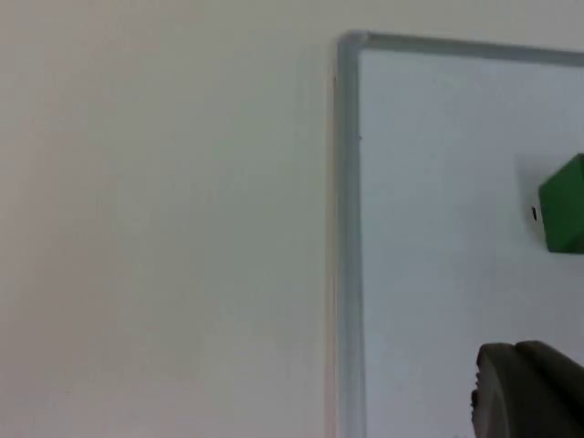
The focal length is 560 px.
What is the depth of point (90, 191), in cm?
36.3
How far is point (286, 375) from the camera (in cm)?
32.4
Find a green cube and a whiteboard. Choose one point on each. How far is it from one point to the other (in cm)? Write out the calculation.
Green cube: at (562, 191), depth: about 36.0 cm
Whiteboard: at (453, 130), depth: about 41.6 cm
Offset across the image: about 7.3 cm
Depth offset = 41.6 - 36.0 = 5.6 cm
Distance = sqrt(offset across the image^2 + depth offset^2) = sqrt(7.3^2 + 5.6^2) = 9.2 cm
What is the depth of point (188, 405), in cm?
31.1
